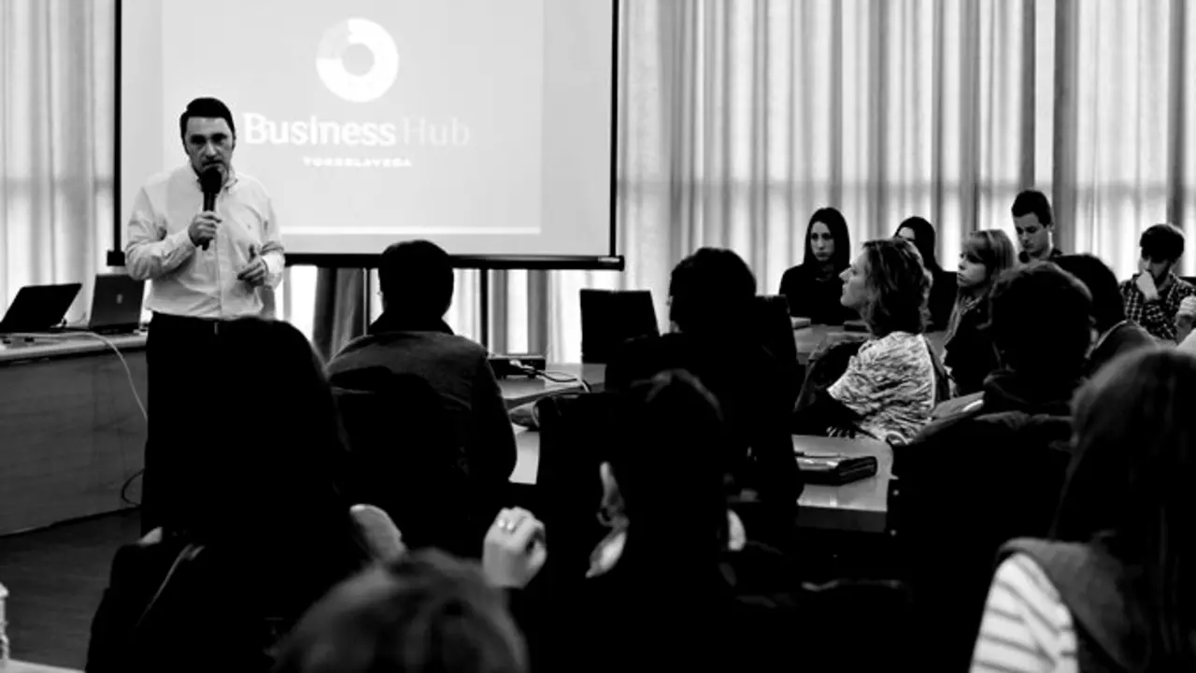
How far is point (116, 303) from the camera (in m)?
6.711
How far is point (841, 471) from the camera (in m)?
3.471
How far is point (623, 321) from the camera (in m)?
6.199
